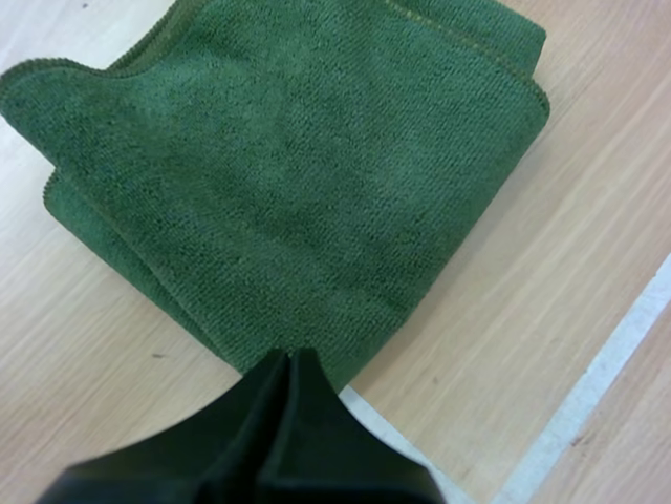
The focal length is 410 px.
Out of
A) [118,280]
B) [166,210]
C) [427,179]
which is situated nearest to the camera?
[166,210]

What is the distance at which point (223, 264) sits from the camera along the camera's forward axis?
160 millimetres

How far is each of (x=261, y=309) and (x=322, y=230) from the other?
43 millimetres

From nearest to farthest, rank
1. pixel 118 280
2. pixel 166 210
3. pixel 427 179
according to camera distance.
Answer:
pixel 166 210
pixel 427 179
pixel 118 280

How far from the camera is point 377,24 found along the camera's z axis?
7.78 inches

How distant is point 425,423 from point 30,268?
209 mm

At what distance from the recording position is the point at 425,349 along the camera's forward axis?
189 mm

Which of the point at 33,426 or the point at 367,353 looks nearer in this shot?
the point at 367,353

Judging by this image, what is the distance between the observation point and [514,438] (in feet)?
0.588

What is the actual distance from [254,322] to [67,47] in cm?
20.3

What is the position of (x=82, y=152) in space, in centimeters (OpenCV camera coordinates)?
(-9.9, -3.9, 15.4)

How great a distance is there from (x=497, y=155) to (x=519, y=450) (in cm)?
13.2

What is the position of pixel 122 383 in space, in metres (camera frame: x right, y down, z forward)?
(-0.103, 0.061, 0.191)

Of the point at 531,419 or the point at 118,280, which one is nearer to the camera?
the point at 531,419

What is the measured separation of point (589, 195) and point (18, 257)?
29.1 centimetres

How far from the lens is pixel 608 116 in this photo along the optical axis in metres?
0.208

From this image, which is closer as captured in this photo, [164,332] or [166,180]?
[166,180]

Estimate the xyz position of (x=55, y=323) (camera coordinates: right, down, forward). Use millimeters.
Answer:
(-141, 34, 198)

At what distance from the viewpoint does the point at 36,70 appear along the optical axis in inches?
6.03

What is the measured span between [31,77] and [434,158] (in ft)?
0.535

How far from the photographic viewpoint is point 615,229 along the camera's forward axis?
19.6cm

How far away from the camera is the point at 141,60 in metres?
0.203

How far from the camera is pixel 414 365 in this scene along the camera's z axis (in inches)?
7.38
